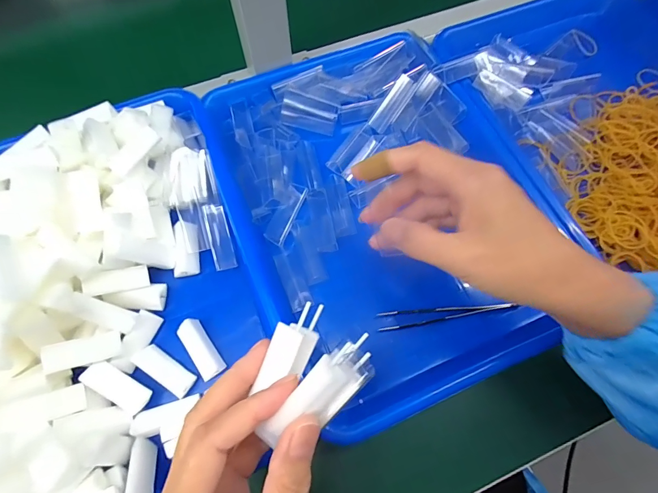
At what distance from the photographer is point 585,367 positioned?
0.230 metres

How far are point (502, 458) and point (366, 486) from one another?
0.120 metres

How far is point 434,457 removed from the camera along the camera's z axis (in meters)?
0.328

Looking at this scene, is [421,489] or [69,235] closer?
[69,235]

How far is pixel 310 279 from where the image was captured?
0.299 metres

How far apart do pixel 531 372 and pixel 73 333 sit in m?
0.365

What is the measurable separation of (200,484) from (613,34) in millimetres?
591

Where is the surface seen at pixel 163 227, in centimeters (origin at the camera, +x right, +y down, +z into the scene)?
(-13.9, -1.6, 30.6)

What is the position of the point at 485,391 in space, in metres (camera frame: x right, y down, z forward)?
(0.140, 0.129, 0.325)

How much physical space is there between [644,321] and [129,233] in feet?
1.091

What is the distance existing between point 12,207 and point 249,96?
0.217 metres

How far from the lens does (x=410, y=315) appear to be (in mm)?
287

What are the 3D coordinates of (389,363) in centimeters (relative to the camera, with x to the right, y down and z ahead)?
(4.7, 9.0, 28.1)

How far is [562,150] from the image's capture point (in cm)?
34.6

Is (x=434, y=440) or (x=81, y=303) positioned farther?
(x=434, y=440)

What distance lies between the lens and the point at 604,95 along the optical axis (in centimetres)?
38.2

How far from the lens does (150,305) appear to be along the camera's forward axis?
29.0 centimetres

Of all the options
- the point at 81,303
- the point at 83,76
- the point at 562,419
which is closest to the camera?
the point at 81,303

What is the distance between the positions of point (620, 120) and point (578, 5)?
0.557ft

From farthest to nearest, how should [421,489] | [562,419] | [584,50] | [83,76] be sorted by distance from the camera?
[83,76] → [584,50] → [421,489] → [562,419]

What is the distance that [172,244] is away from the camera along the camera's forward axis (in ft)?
0.992

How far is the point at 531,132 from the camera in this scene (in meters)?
0.348
